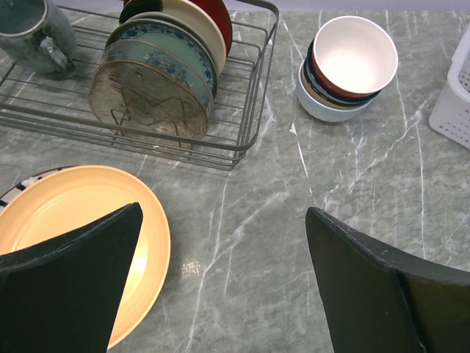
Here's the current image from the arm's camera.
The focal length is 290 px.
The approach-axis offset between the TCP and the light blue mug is 29.1cm.
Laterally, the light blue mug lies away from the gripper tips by 25.0cm to the left.
